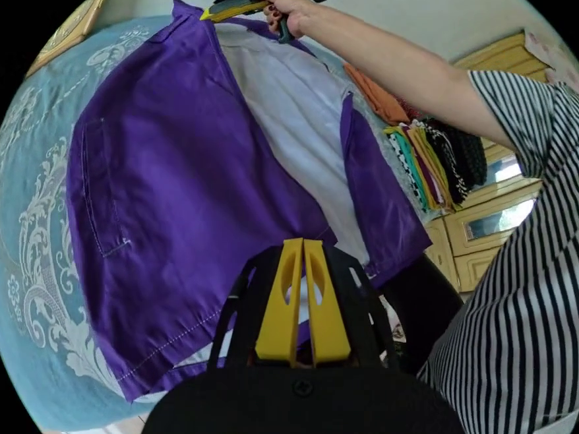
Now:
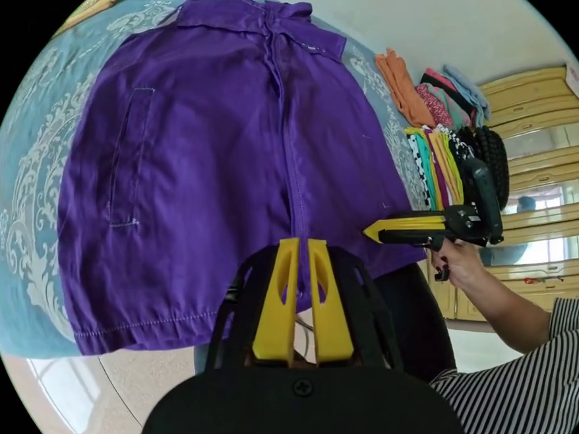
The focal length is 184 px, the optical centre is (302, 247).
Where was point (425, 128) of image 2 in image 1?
[402, 126]
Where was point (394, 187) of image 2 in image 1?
[390, 187]
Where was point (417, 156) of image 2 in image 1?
[400, 153]
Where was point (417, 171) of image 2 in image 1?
[402, 166]
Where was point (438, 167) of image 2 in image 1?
[420, 159]
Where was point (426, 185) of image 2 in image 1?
[413, 178]
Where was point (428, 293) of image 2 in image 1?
[441, 275]
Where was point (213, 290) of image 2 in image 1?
hidden
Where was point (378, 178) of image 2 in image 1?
[376, 181]
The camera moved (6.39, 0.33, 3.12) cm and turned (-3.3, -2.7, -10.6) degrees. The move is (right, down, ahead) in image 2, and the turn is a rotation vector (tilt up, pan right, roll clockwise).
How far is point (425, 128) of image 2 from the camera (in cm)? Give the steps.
Match in image 1: (402, 126)
Lens distortion: too large to triangulate
Depth by eye ≈ 53.8 cm
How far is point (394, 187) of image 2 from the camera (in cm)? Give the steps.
Match in image 1: (390, 187)
Lens distortion: too large to triangulate
Depth by eye ≈ 38.3 cm
